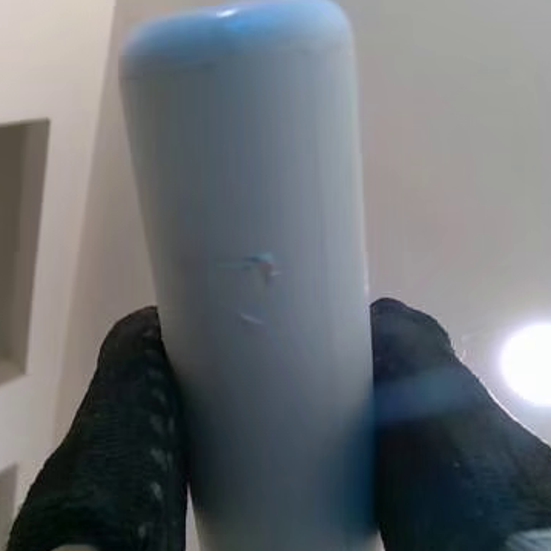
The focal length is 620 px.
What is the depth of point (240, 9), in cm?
6.2
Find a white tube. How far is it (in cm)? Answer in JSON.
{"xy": [241, 88], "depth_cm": 6.2}
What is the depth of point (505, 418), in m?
0.064
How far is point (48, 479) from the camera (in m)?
0.061
